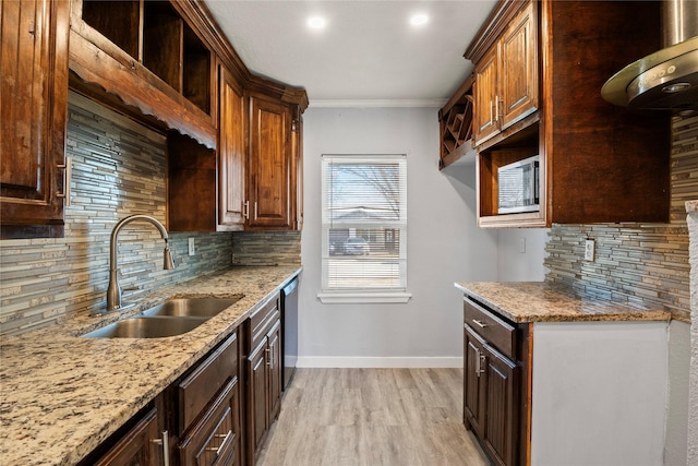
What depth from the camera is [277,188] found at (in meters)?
2.76

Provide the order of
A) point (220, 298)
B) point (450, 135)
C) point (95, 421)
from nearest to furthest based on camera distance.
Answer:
point (95, 421), point (220, 298), point (450, 135)

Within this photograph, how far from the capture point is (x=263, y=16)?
1885 millimetres

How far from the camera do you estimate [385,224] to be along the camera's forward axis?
10.5ft

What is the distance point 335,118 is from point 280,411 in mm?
2518

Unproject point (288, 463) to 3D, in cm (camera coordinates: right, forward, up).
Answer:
(-34, 189, -129)

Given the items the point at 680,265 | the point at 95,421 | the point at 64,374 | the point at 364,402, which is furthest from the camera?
the point at 364,402

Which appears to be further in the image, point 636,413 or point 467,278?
point 467,278

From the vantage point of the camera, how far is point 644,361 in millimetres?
1390

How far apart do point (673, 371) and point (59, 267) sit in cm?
247

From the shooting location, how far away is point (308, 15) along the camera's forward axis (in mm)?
1864

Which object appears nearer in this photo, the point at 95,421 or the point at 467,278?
the point at 95,421

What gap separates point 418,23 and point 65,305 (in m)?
2.21

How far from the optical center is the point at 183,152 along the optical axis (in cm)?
210

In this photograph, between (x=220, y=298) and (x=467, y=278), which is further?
(x=467, y=278)

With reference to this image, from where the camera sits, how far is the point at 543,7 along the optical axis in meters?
1.47

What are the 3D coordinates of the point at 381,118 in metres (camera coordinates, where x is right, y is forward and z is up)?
(0.31, 3.19, 1.09)

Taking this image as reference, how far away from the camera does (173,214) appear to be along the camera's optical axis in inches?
82.7

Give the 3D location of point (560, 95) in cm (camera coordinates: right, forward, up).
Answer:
(91, 145, 59)

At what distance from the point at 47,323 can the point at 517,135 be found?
227 centimetres

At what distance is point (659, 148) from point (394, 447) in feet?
6.69

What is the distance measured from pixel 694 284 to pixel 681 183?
599mm

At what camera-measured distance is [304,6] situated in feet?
5.85
